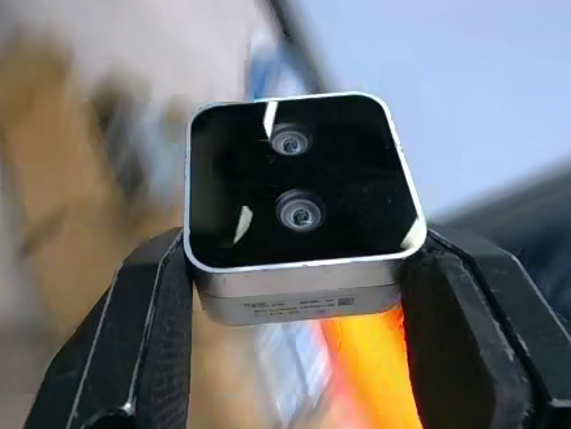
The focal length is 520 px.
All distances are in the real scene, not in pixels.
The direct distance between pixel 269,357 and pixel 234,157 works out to 12.1 cm.
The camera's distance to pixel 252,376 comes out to 19.7 cm.
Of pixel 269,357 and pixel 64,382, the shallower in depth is pixel 64,382.
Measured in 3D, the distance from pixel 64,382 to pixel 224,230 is 3.9 cm.
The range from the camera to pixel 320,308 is 10.1 cm.
